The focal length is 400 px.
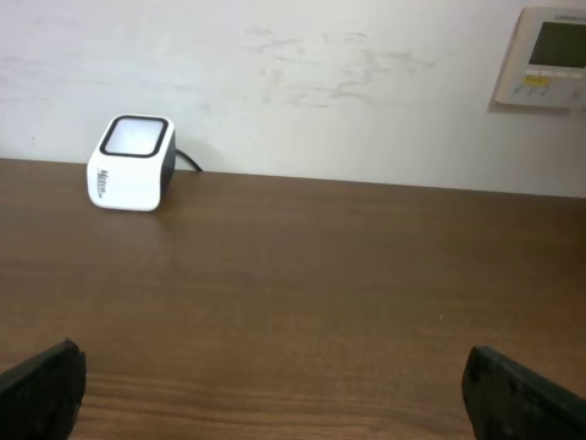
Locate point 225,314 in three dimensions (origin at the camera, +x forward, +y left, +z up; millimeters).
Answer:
(349, 60, -84)

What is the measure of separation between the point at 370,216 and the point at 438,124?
7.70 inches

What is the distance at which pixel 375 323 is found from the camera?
0.361m

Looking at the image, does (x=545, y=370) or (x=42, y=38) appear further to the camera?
(x=42, y=38)

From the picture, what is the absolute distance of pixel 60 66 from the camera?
21.19 inches

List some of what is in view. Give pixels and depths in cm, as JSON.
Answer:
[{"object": "wall thermostat panel", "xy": [570, 55], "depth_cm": 57.3}, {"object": "scanner", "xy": [132, 164], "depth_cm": 46.7}]

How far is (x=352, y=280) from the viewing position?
1.355 feet

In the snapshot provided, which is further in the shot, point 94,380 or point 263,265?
point 263,265

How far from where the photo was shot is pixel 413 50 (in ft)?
1.832

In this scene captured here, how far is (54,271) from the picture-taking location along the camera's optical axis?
374 millimetres

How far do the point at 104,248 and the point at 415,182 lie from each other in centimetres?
48.0

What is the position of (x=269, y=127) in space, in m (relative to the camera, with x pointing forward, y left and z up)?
(0.600, 0.037, 0.140)

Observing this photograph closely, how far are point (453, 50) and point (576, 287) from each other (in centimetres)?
34.2

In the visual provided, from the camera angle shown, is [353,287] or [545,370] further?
[353,287]

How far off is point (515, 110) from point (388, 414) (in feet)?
1.711

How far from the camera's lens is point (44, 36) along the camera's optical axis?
0.518 metres

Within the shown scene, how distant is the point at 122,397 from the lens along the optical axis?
266 mm

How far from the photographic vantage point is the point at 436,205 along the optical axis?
0.599 m
